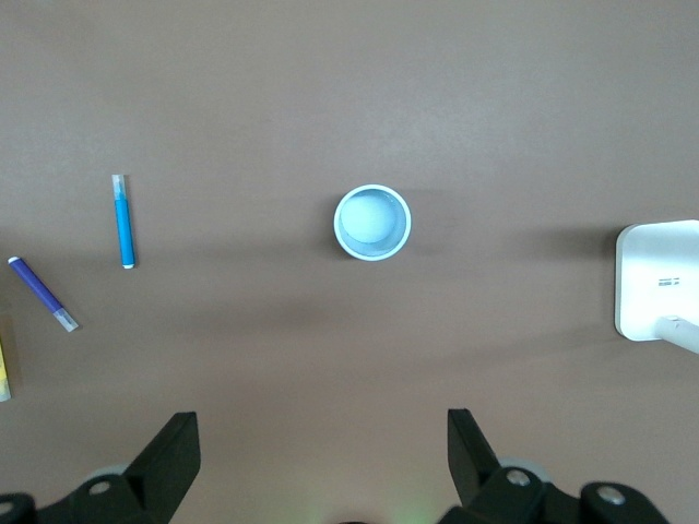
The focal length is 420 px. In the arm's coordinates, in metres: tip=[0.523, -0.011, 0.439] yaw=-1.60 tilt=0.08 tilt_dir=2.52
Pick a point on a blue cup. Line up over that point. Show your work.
Blue cup: at (371, 221)
Going straight down, the gripper lands at: (355, 248)
Offset right in the image ≈ 0.023 m
Offset up in the image ≈ 0.039 m
Image right, in the arm's axes = (cos(yaw), sin(yaw)) = (cos(-1.60), sin(-1.60)) = (-0.029, -1.000)
Image up, in the arm's axes = (-sin(yaw), cos(yaw)) = (1.000, -0.029)
Move = offset right × image right + offset up × image up = 0.023 × (-0.029, -1.000) + 0.039 × (1.000, -0.029) = (0.038, -0.024) m
Goal = tip + move = (0.523, -0.011) + (0.038, -0.024) = (0.561, -0.035) m
Distance to move = √(0.038² + (-0.024)²) = 0.045 m
Lined up before the move (within 0.02 m)? 0.045 ≥ 0.02, so no
